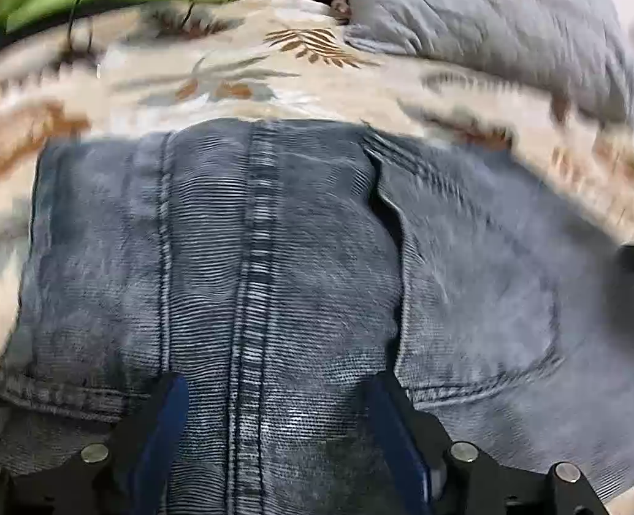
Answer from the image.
Operator: quick q: the leaf-print blanket at (215, 71) under 30 inches from the cam? Answer yes or no.
Robot: yes
Operator: quick q: the jeans at (278, 255) under 3 inches from the cam? Answer yes or no.
Robot: no
Operator: quick q: the spot at (422, 344) under 3 inches from the cam? Answer yes or no.
Robot: no
Operator: quick q: the spot at (79, 278) under 2 inches from the cam? Answer yes or no.
Robot: no
Operator: quick q: the spot at (176, 269) under 10 inches from the cam? Answer yes or no.
Robot: yes
